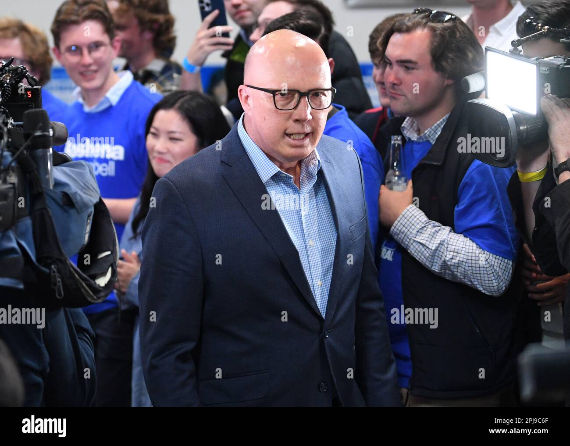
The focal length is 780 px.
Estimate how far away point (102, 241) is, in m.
1.64
